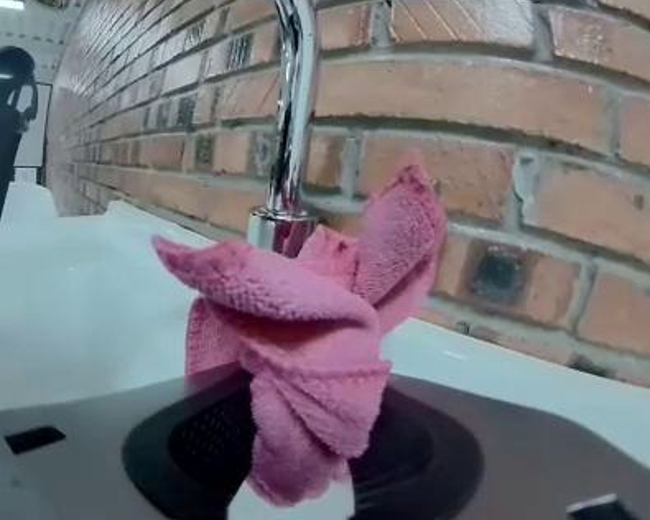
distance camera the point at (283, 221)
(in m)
Approximately 0.140 m
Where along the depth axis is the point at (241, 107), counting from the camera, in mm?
Approximately 236 mm
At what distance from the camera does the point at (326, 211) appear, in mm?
Approximately 212 mm
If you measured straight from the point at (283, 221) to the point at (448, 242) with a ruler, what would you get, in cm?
Approximately 11.7 cm
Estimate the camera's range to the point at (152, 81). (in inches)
Approximately 12.6 in
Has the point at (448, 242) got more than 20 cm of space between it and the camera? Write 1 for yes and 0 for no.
0
